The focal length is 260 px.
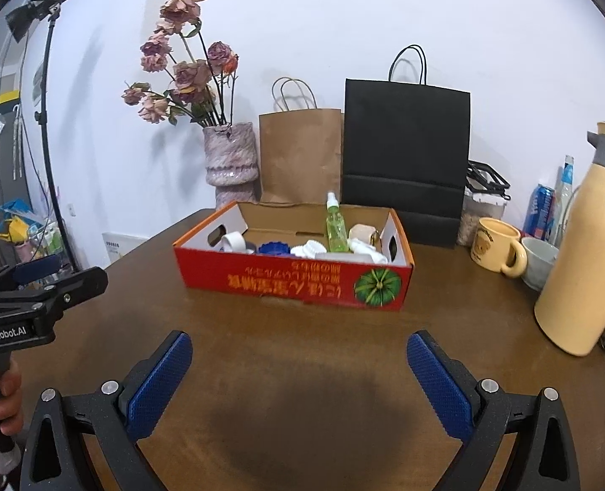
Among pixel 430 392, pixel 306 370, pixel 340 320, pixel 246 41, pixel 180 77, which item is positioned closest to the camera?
pixel 430 392

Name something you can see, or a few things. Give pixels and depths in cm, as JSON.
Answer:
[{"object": "beige block", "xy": [362, 232], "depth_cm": 46.4}]

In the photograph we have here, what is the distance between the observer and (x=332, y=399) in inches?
8.04

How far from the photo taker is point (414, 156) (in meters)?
0.438

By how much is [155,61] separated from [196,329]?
0.601 metres

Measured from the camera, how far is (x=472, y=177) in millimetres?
420

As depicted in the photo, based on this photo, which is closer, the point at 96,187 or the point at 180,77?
the point at 180,77

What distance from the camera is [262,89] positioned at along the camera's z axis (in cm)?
56.1

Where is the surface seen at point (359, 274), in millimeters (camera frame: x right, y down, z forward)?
(66, 34, 297)

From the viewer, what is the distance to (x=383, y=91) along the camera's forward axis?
0.409m

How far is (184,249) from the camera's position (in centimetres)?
33.3

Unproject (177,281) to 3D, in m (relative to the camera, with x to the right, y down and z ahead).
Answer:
(-0.203, 0.057, 0.384)

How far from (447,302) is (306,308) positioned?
0.203m

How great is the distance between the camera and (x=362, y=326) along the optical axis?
29.3cm

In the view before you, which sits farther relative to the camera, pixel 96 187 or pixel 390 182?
pixel 96 187

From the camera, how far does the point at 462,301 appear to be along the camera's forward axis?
12.64 inches

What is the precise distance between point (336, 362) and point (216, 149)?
0.501 m

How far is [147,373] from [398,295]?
28.9cm
